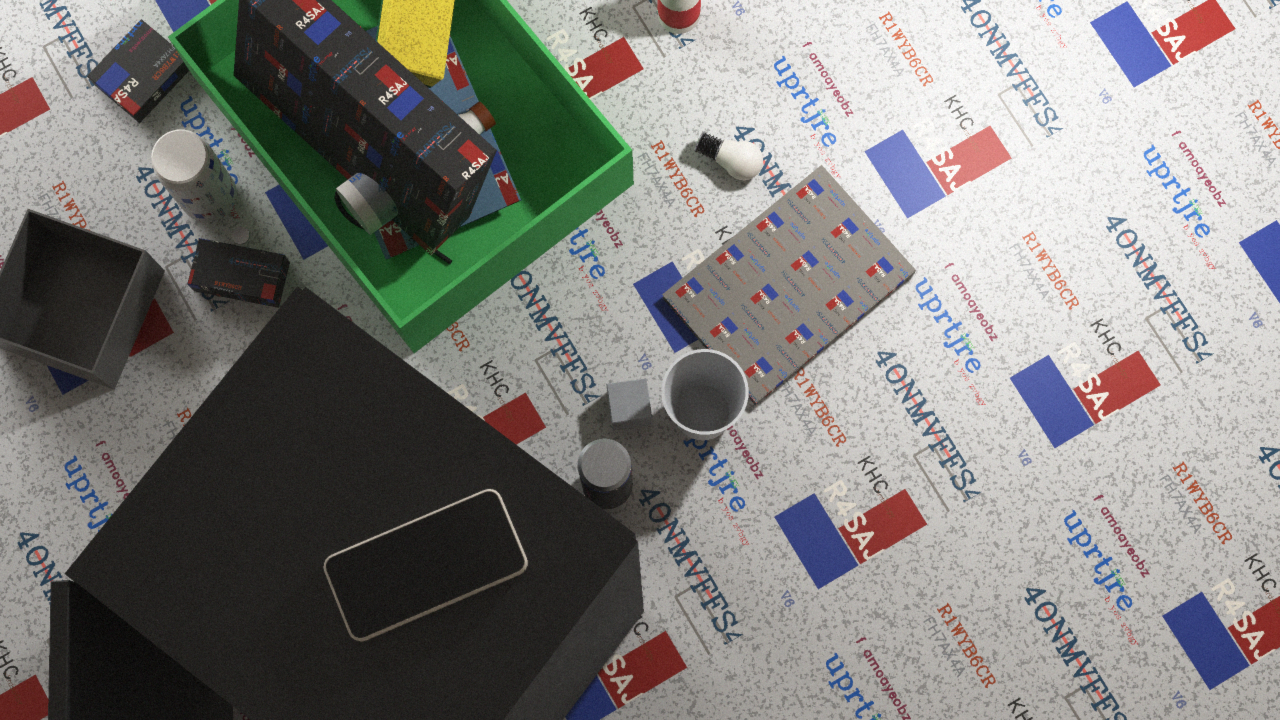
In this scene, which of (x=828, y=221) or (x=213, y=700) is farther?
(x=828, y=221)

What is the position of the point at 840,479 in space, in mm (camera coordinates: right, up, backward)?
(210, -125, -2122)

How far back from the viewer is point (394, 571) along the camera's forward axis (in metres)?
1.501

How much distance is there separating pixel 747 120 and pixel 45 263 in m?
0.774

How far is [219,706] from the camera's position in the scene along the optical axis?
79.23 inches

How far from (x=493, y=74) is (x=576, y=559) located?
852 millimetres

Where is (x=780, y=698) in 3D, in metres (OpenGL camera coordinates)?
(0.144, -0.347, -2.075)

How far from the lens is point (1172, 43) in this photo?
2220 millimetres

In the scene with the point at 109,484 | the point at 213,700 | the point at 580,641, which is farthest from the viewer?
the point at 109,484

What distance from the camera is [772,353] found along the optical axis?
213.6 cm

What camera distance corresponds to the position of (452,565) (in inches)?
59.11

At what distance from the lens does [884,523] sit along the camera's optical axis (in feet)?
6.930

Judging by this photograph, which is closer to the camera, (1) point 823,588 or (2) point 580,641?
(2) point 580,641

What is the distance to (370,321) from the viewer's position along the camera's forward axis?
2.163m

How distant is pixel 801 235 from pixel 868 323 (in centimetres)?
11.8

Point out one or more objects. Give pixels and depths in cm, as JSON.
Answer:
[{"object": "box", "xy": [363, 111], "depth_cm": 196.1}, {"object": "bin", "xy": [74, 298], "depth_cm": 216.8}]

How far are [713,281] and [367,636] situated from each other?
0.774 metres

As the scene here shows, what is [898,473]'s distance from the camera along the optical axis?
212.3 centimetres
